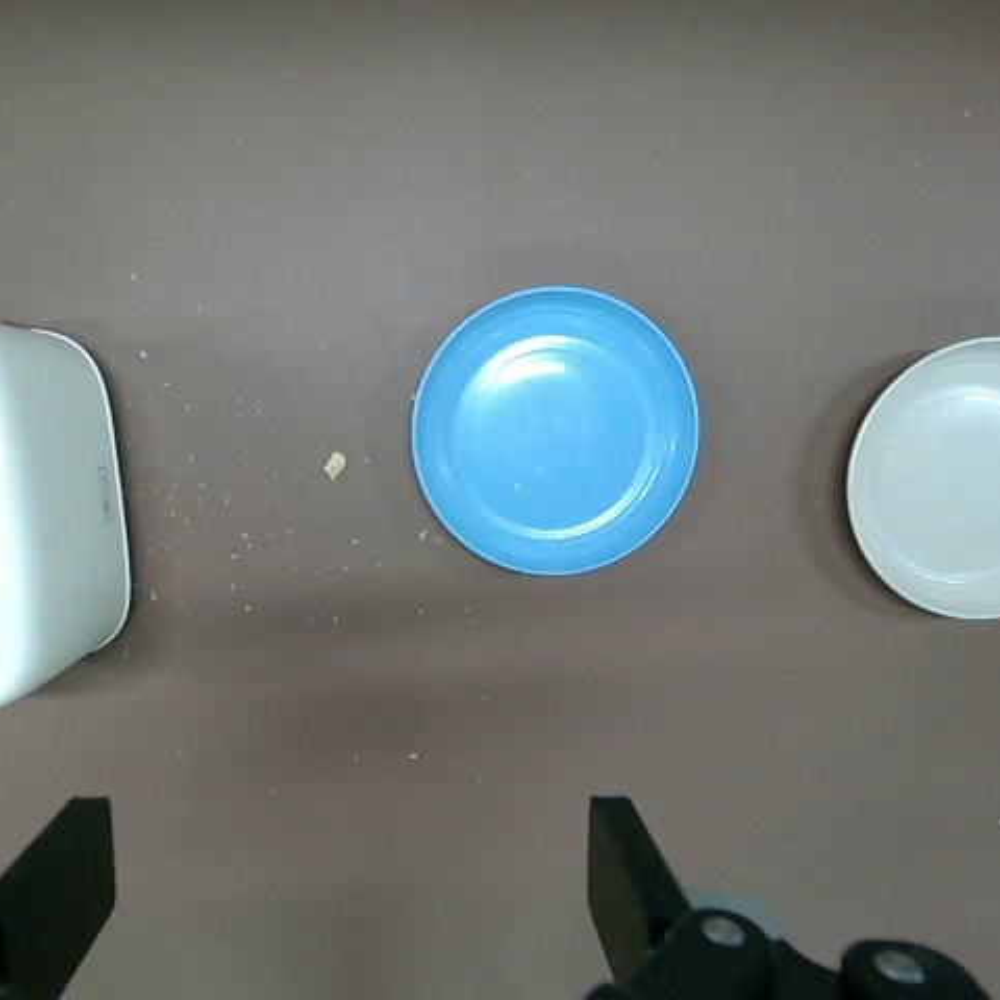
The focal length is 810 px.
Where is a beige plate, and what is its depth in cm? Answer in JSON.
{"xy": [965, 480], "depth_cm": 57.1}
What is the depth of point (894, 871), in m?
0.617
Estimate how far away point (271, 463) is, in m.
0.585
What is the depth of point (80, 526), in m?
0.502
